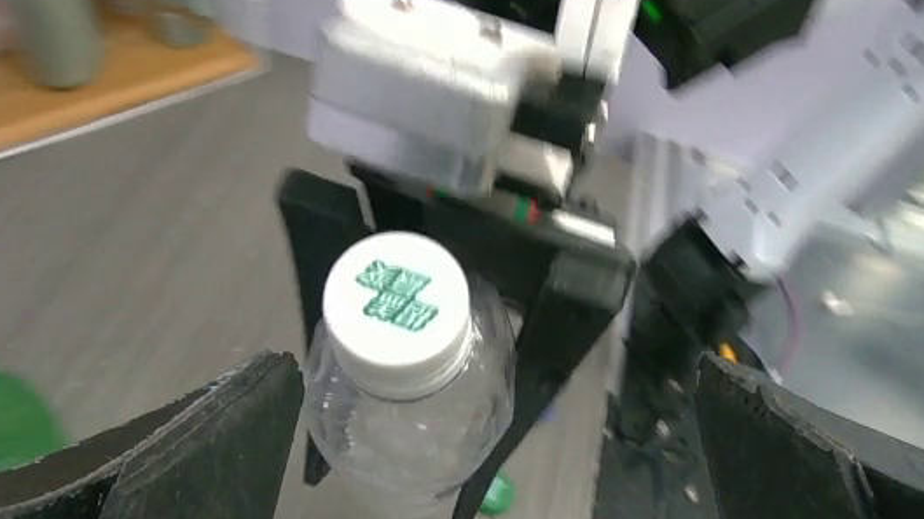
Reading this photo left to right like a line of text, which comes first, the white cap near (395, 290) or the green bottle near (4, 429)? The green bottle
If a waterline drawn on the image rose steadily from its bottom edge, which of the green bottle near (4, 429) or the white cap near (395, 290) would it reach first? The green bottle
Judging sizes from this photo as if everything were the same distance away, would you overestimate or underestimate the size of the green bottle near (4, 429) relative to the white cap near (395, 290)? Underestimate
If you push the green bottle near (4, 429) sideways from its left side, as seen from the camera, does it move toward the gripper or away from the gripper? Toward the gripper
